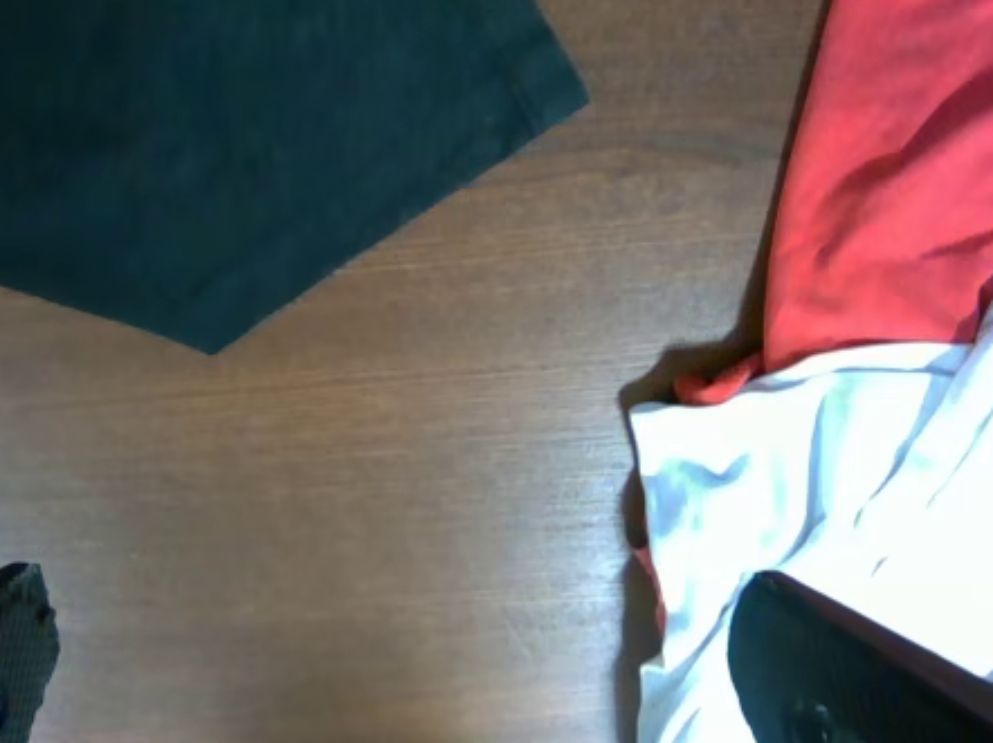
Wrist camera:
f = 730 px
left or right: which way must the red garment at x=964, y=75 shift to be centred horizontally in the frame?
left
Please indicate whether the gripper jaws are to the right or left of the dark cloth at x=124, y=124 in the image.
right
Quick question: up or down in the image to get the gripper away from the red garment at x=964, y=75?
down
